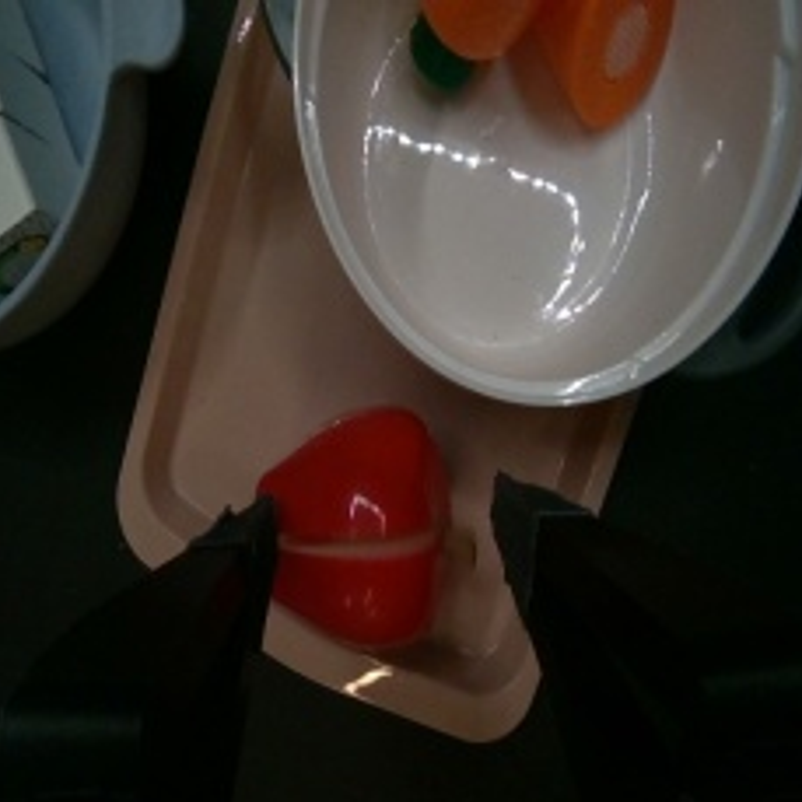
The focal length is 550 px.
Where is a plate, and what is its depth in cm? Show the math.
Pixel: (211, 334)
Opposite edges: (163, 304), (618, 456)
Size in the image = √((618 - 163)² + (456 - 304)²) = 480 px
Physical size ≈ 15.4 cm
Depth = focal length · physical size / size in the image = 550 · 15.4 / 480 = 17.6 cm
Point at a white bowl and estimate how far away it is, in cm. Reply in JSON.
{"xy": [555, 250], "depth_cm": 17.6}
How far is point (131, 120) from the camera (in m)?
0.15
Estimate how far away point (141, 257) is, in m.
0.20
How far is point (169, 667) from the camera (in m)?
0.08
